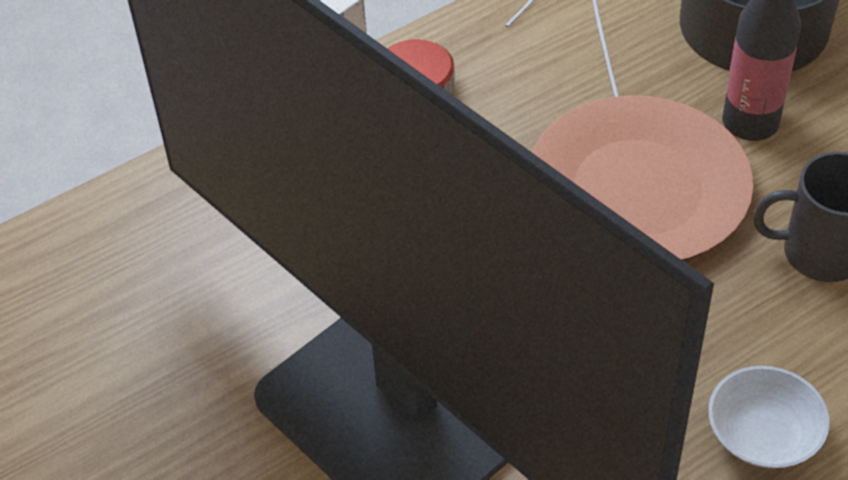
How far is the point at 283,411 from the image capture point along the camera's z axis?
134.3cm

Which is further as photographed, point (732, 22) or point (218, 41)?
point (732, 22)

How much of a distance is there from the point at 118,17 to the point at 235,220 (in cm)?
135.5

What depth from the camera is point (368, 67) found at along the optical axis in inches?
39.04

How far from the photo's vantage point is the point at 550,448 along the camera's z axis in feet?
3.680

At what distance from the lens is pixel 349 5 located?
1.460 metres

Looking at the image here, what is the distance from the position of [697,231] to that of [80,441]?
0.618 m

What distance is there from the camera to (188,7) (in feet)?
3.804

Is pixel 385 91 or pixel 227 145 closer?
pixel 385 91

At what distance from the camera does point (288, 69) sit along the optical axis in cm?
108.7

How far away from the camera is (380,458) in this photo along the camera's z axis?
1.309 meters

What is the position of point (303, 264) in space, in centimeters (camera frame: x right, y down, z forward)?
(-10.4, 2.1, 129.0)

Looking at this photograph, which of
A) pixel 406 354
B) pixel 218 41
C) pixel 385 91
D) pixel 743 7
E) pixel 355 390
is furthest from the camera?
pixel 743 7

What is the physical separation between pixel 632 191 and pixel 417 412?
0.347 m

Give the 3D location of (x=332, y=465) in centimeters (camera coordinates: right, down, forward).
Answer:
(-8.0, 19.8, 130.6)

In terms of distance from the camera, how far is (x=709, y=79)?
1.603 meters

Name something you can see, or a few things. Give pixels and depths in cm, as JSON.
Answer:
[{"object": "mug", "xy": [812, 222], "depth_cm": 137.6}, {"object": "bowl", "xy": [768, 416], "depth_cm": 132.9}]

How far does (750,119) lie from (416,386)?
0.482 meters
